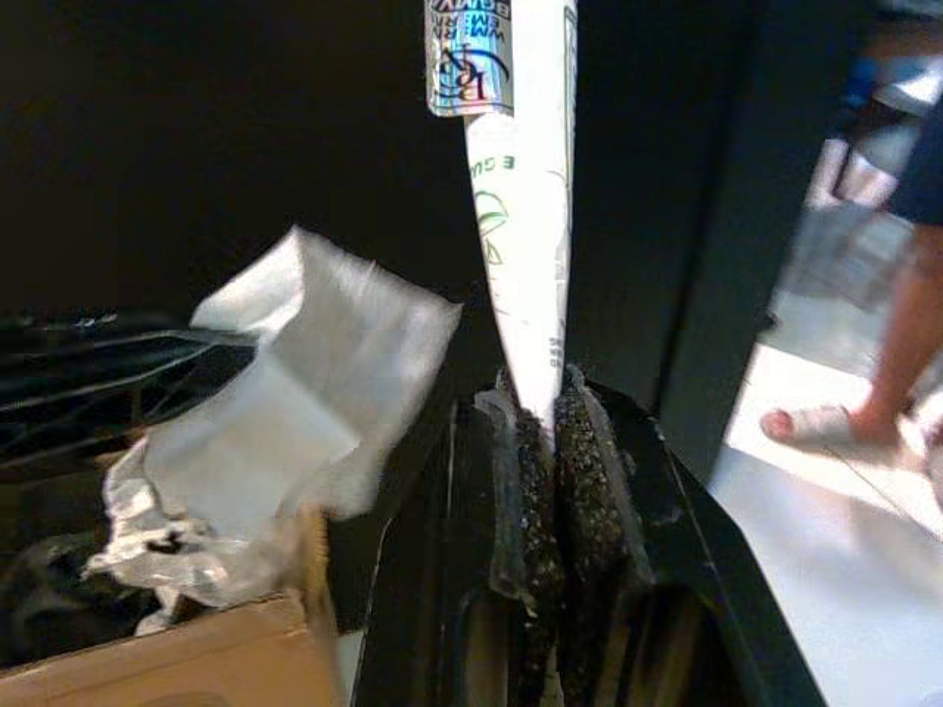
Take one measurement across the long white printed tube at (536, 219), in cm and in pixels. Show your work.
Actual span ≈ 1.4 cm
Edges: (477, 218), (569, 221)
Apparent span = √((569 - 477)² + (221 - 218)²) = 92 px
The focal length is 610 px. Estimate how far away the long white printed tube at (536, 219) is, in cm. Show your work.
Distance from the camera = focal length × actual span / apparent span = 610 × 1.4 / 92 = 9.3 cm
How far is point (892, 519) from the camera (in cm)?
104.6
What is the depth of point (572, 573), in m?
0.066
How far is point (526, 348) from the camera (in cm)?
8.9
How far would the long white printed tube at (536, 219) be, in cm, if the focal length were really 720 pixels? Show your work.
Distance from the camera = focal length × actual span / apparent span = 720 × 1.4 / 92 = 11.0 cm
